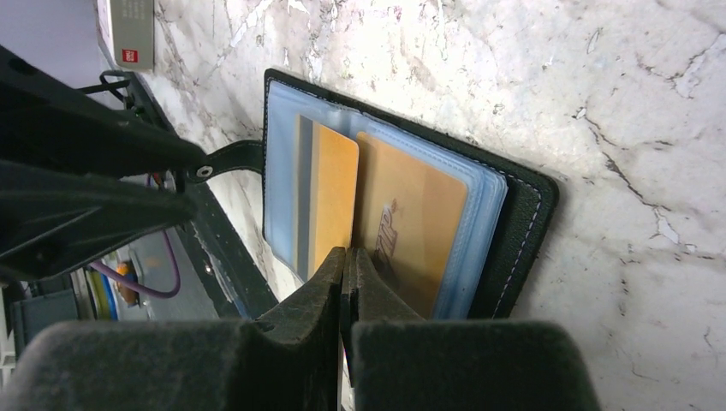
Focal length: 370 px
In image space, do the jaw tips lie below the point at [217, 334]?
No.
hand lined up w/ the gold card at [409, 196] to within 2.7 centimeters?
No.
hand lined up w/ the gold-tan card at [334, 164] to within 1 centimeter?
No.
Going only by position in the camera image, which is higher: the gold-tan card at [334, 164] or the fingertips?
The gold-tan card at [334, 164].
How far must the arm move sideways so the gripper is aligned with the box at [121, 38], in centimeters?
Left: 21.4 centimeters.
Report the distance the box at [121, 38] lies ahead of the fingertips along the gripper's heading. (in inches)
10.1 inches.
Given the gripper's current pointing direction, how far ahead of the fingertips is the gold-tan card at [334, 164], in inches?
1.2 inches.
